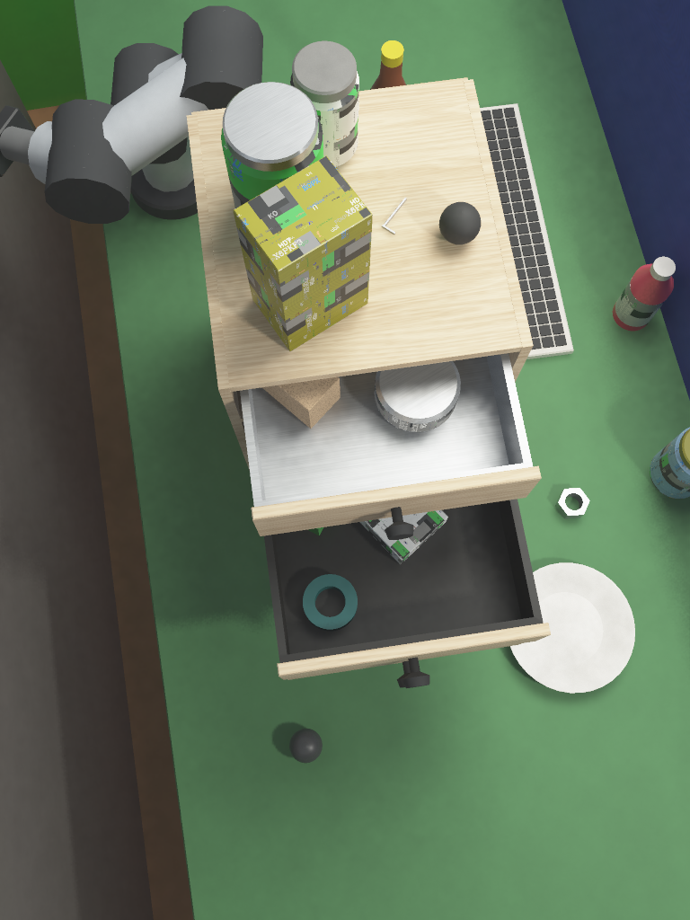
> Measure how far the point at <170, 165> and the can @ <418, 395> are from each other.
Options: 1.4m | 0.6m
0.6m
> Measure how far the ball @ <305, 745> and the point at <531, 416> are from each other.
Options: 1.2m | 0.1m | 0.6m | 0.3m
0.6m
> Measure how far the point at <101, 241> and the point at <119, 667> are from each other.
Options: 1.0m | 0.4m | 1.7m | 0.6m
1.0m
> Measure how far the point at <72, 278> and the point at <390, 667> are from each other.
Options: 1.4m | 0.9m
1.4m
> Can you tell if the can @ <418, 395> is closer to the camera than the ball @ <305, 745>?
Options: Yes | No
Yes
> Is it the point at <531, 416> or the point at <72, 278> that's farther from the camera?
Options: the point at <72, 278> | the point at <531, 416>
the point at <72, 278>
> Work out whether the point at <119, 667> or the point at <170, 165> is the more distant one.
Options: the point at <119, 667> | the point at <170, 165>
the point at <119, 667>
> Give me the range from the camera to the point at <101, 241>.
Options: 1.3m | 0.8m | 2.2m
2.2m
